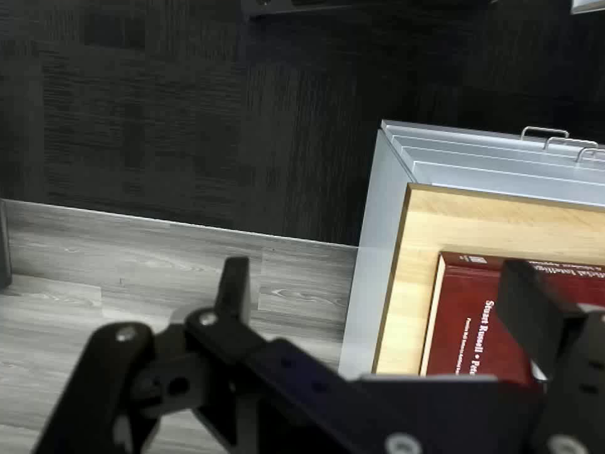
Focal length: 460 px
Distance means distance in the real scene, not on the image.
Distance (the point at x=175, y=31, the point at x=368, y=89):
0.6 metres
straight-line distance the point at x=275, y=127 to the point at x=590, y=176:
0.8 metres
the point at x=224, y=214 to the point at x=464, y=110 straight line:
0.8 metres
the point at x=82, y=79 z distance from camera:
1.3 metres
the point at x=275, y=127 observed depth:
1.3 metres
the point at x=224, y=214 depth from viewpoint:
1.4 metres
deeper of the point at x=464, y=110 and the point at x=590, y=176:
The point at x=464, y=110
